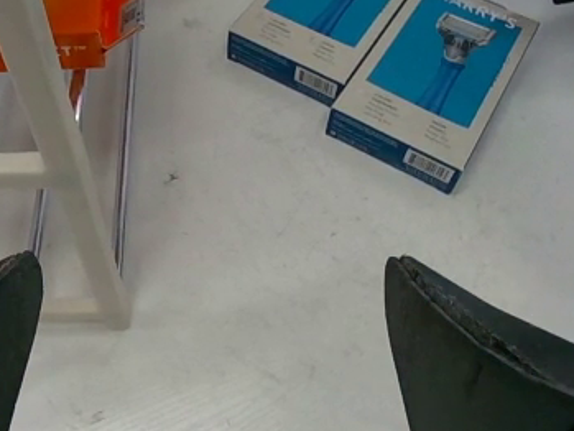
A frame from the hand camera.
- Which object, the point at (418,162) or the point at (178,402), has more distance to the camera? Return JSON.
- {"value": "point at (418,162)"}
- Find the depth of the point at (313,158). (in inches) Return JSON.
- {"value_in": 20.8}
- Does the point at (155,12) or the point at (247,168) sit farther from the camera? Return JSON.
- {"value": "point at (155,12)"}
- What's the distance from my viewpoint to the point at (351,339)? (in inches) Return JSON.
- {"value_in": 17.8}
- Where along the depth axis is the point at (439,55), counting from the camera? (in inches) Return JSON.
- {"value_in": 21.7}
